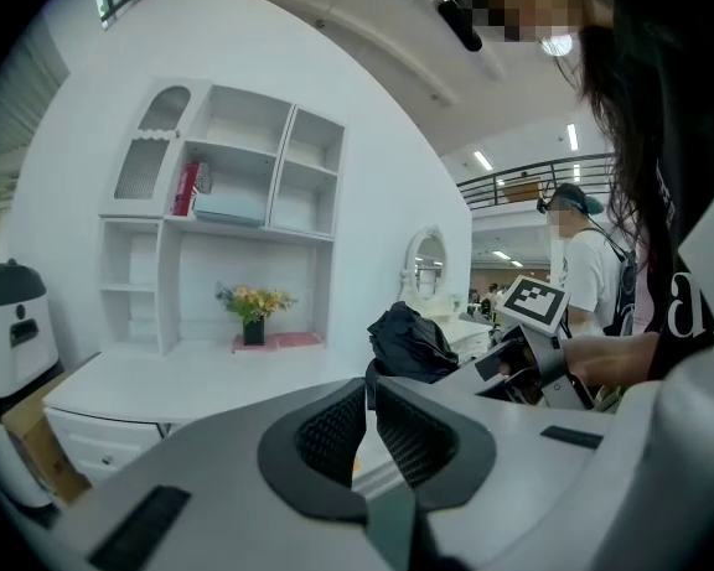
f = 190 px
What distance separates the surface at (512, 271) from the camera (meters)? It's roughly 4.808 m from the lens.
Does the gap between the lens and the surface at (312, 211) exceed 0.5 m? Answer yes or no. Yes.
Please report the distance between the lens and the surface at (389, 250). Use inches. 52.4 in, roughly.
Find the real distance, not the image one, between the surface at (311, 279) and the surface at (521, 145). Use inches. Approximately 233.5 in.
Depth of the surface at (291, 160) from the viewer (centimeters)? Estimated at 70.8 cm.
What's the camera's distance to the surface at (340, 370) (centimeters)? I'd say 64.1 cm.
